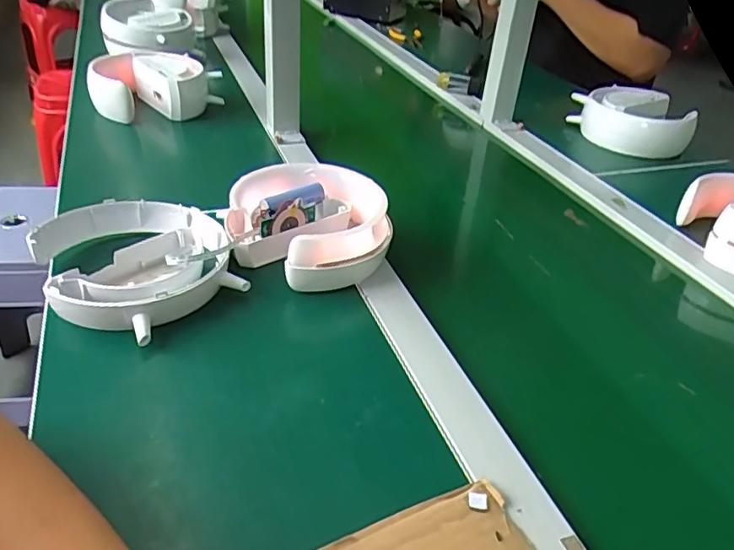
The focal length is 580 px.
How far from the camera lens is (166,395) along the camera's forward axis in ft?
1.296

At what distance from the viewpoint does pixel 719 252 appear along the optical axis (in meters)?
0.591

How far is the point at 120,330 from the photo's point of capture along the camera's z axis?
1.409 feet

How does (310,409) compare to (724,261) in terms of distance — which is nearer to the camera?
(310,409)

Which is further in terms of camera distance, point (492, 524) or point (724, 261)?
point (724, 261)

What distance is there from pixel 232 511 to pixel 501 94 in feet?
2.512

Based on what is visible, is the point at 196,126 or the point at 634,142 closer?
the point at 196,126

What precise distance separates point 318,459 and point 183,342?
0.496 feet

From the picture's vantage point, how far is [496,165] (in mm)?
953

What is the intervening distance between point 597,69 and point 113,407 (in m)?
1.168

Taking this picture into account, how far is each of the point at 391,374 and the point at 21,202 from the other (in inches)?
38.46

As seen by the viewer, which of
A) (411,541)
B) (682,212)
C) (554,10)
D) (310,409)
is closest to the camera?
(411,541)

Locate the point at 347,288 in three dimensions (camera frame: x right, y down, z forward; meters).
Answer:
(-0.017, 0.012, 0.504)

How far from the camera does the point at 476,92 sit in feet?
3.304

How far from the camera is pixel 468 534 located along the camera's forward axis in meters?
0.316

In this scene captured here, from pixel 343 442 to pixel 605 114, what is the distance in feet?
2.386

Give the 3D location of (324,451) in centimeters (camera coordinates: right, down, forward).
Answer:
(-2.7, 11.1, 36.1)

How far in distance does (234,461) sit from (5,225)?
0.967m

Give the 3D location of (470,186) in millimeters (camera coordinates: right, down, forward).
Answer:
(180, -153, 1001)

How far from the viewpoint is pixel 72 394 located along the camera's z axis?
0.403 metres

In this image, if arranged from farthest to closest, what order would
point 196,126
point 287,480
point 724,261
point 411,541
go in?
point 196,126 > point 724,261 > point 287,480 > point 411,541

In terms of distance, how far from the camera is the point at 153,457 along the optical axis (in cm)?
34.6

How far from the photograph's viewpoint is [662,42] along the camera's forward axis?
3.831 ft
